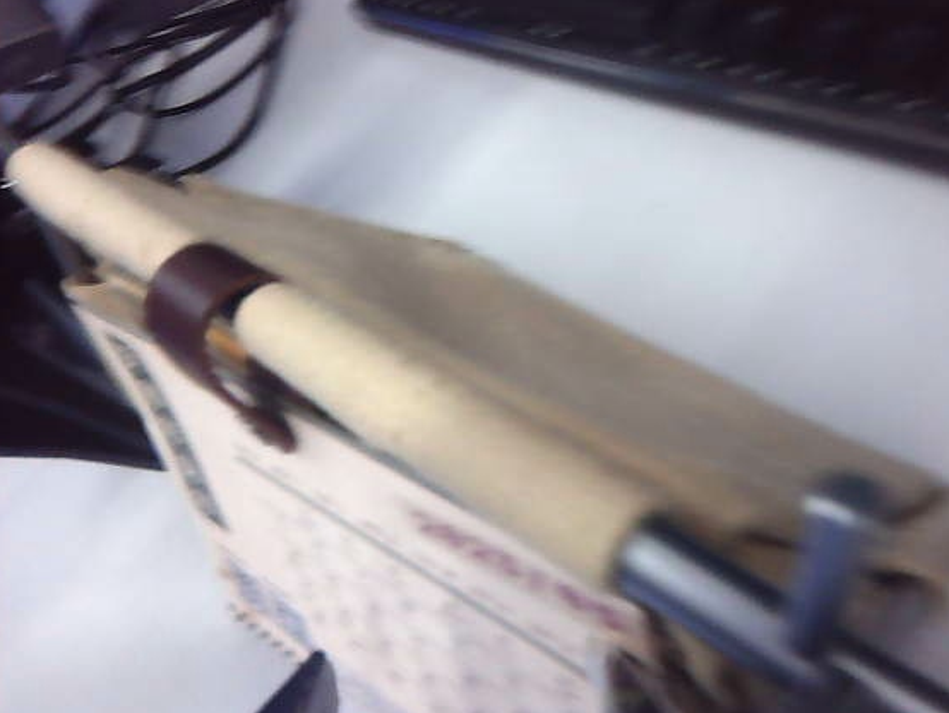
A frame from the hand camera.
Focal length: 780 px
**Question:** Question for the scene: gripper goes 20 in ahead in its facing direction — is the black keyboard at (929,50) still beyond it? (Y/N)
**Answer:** N

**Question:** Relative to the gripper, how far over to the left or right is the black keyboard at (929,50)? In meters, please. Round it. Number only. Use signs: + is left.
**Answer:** -0.12

